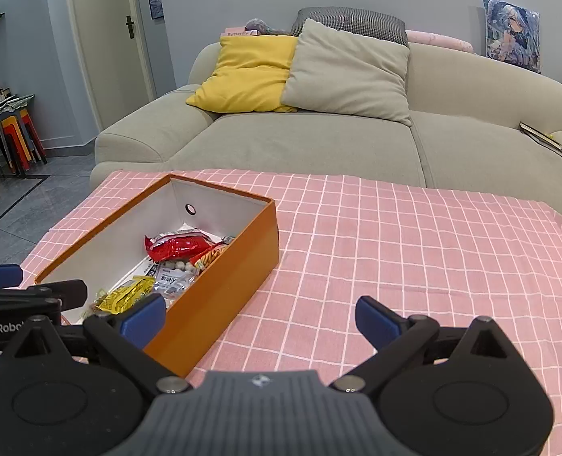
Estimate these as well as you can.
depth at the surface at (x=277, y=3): 112 cm.
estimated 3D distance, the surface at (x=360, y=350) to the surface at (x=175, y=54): 168 cm.
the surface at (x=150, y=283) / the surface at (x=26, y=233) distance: 149 cm.
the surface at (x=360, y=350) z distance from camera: 34 cm.
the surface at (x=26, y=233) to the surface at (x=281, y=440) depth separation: 119 cm.
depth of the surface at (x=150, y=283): 39 cm.
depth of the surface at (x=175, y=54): 140 cm.
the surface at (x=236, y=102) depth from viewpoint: 99 cm.
